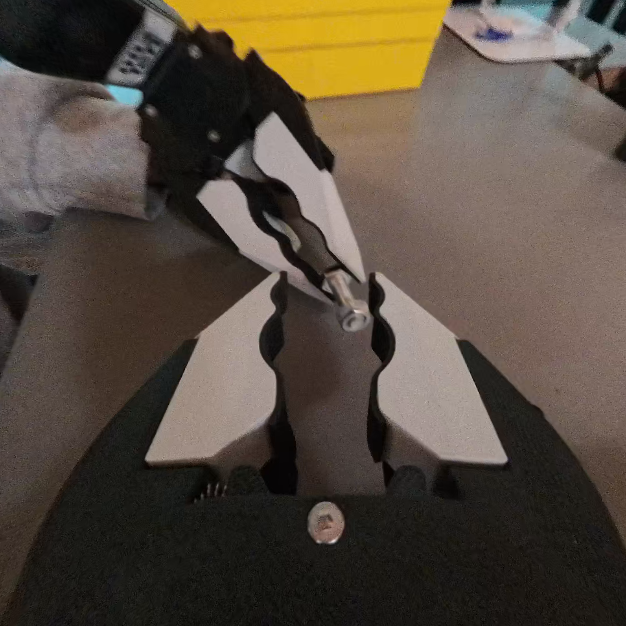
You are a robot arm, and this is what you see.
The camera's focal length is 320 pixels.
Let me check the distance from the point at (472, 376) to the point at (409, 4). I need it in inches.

15.0 in

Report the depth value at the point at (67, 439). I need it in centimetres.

16.6 cm

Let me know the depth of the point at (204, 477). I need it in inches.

2.5 in

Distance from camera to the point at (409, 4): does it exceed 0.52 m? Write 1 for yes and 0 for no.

0

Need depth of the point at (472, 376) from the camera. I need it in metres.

0.080 m

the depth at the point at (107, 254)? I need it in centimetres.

23.3 cm

